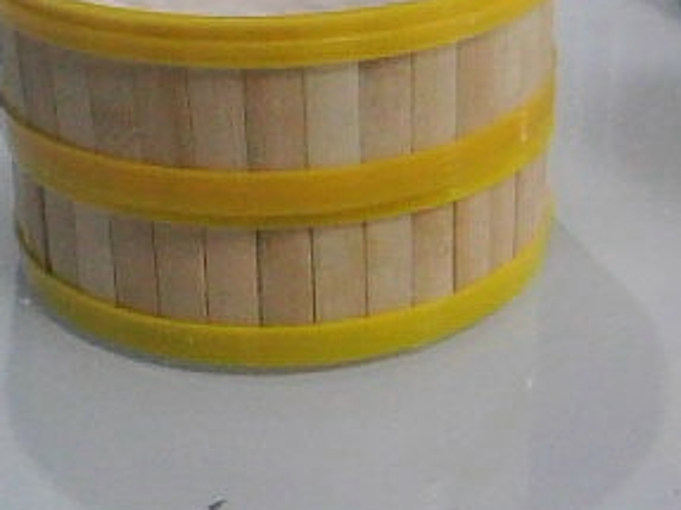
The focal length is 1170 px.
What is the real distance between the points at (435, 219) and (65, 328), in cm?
14.3
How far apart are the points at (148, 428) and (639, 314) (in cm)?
18.7
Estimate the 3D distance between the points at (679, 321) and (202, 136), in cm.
19.3
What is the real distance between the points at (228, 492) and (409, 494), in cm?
5.4
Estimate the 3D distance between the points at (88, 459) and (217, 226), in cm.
8.3
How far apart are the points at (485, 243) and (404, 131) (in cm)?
6.5
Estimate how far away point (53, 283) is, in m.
0.42
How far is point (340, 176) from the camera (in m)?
0.37
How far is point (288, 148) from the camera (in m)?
0.37
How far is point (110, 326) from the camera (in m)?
0.41
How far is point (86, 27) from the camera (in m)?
0.36
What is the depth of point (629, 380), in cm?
40.1
